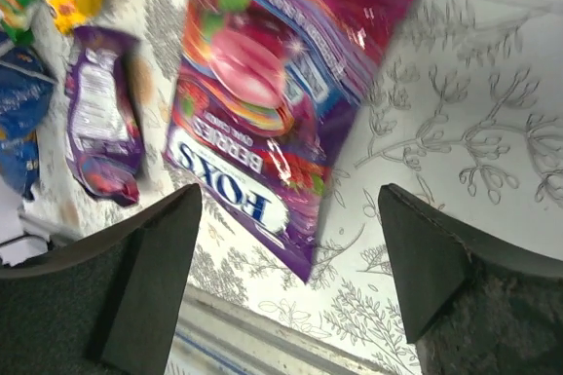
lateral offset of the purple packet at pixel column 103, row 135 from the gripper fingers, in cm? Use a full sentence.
The off-center distance of the purple packet at pixel column 103, row 135 from the gripper centerline is 15.7 centimetres left.
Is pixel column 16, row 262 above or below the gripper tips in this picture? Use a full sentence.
Pixel column 16, row 262 appears below the gripper tips in the picture.
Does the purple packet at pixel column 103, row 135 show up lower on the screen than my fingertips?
No.
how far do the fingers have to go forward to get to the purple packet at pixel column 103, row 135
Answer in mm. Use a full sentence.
Projected onto the approach axis, the distance from the fingertips to the purple packet at pixel column 103, row 135 comes to 128 millimetres.
